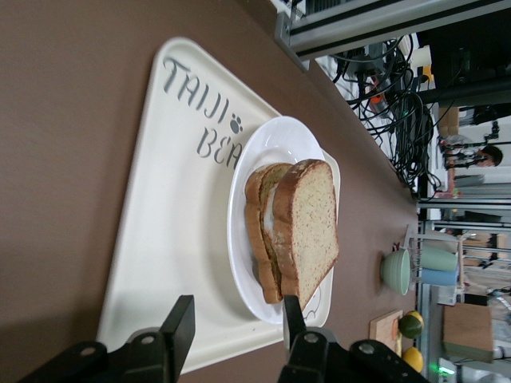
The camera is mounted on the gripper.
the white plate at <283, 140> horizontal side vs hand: right
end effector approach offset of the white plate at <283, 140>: 19.9 centimeters
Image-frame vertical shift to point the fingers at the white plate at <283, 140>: up
